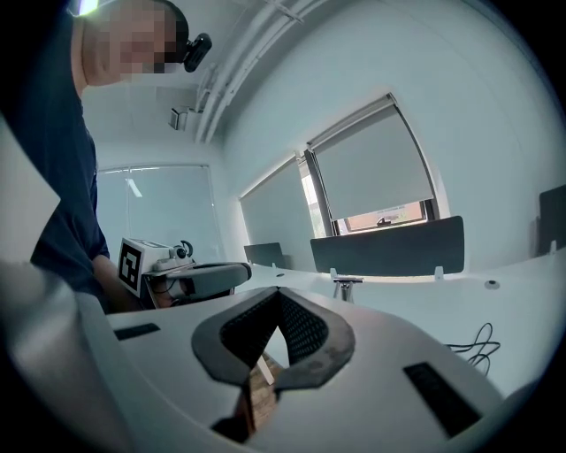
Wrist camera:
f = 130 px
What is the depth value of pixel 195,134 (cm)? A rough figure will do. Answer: 168 centimetres.
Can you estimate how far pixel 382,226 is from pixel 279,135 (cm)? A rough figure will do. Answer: 123 centimetres.
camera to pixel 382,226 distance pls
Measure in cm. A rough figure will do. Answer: 101 centimetres.
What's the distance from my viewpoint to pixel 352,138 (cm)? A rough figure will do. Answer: 79 centimetres.
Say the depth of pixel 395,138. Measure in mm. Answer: 590 millimetres.
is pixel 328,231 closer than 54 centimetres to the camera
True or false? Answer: False.
